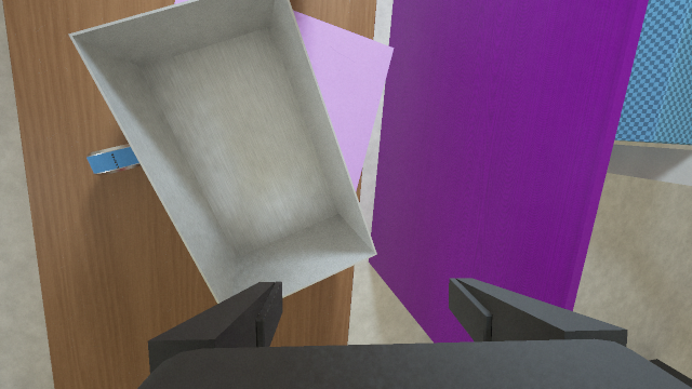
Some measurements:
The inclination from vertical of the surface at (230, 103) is 90 deg.
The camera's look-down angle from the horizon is 70 deg.
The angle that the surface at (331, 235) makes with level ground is 90 deg.
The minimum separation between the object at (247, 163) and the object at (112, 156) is 0.028 m.
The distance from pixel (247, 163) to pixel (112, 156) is 0.200 m.
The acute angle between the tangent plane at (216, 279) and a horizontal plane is 90 deg.
